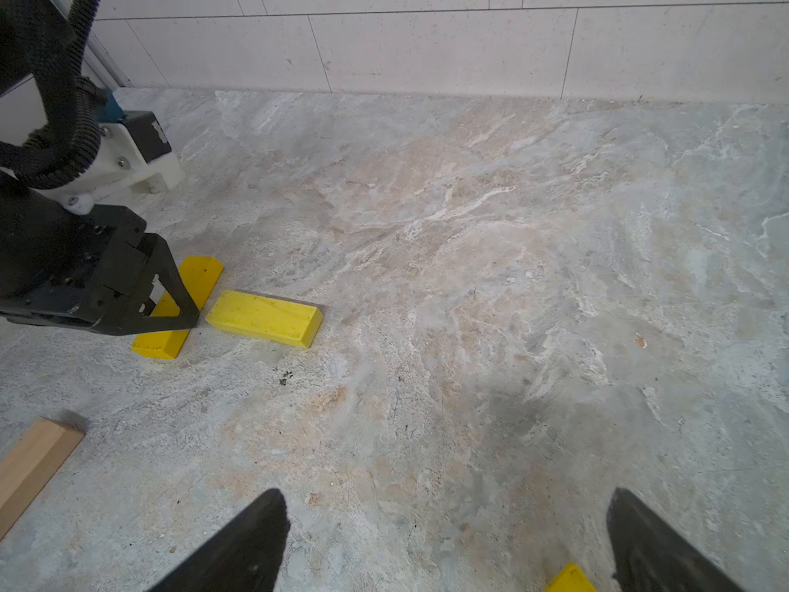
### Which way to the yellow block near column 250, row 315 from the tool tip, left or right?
left

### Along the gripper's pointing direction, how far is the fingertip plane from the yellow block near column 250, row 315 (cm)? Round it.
17

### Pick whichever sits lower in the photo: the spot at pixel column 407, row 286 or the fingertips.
the fingertips

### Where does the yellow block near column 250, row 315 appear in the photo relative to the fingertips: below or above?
above

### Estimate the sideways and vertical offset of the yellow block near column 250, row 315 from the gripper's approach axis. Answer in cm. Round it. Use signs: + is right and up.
[-16, -3]

